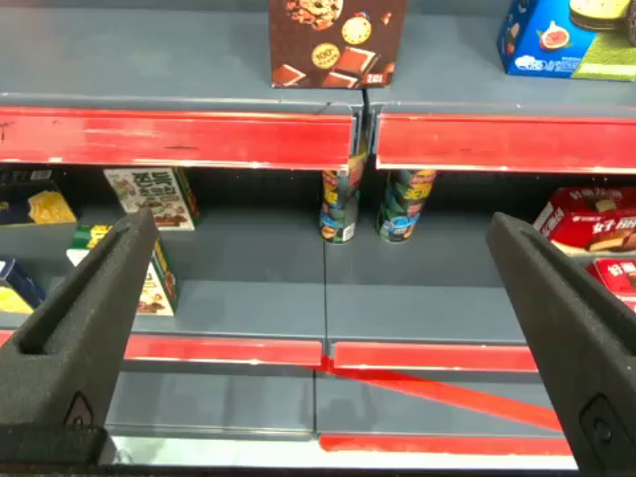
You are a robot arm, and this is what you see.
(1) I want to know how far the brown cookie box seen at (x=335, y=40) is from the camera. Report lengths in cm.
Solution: 30.3 cm.
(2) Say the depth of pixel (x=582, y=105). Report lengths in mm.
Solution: 326 mm.
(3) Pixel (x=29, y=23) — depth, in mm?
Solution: 362 mm.
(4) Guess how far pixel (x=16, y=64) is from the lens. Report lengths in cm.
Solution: 32.5 cm.
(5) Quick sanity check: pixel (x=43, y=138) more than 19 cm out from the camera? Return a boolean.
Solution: True
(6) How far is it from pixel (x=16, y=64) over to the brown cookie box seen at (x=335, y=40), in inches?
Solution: 9.8 in.
